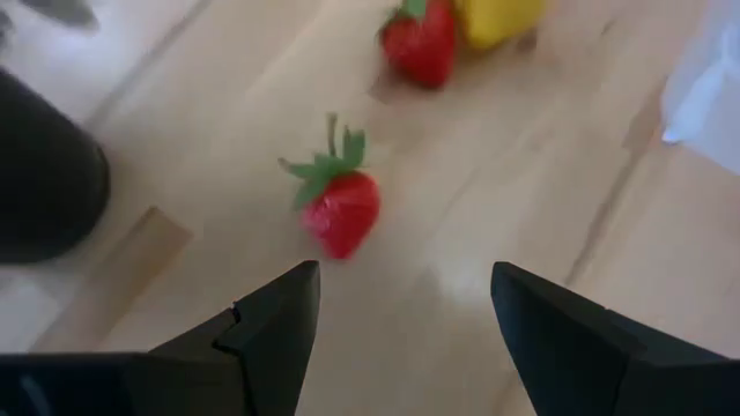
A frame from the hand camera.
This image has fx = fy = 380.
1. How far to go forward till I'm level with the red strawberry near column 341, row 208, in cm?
The red strawberry near column 341, row 208 is 3.2 cm ahead.
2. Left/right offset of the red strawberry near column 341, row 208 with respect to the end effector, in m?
0.022 m to the left.
